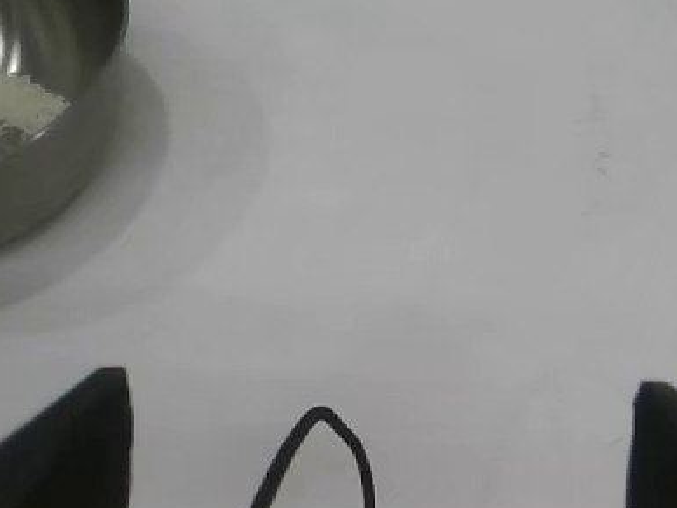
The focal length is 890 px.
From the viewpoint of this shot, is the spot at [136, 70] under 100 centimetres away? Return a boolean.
True
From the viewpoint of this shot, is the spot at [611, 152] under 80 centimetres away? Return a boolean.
True
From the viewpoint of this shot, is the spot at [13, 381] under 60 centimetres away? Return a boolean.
True
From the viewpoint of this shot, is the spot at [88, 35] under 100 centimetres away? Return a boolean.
True
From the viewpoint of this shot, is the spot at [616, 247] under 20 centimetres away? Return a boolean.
False
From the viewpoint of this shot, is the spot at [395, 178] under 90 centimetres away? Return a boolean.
True
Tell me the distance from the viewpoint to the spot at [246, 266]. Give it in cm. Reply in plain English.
Seen from the camera, the spot at [246, 266] lies at a depth of 41.4 centimetres.
